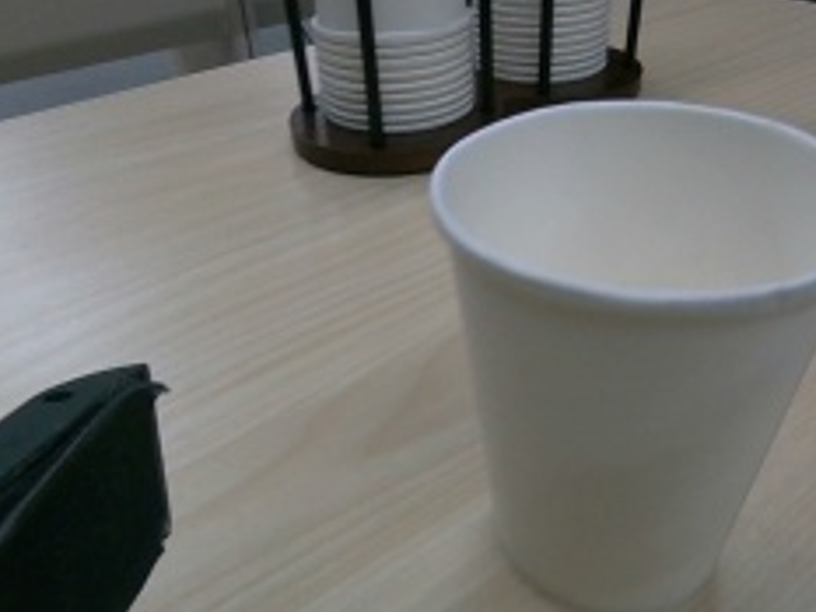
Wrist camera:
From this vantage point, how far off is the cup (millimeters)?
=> Around 113 millimeters.
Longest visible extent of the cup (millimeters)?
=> Around 100 millimeters.
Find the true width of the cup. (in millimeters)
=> Around 66 millimeters.
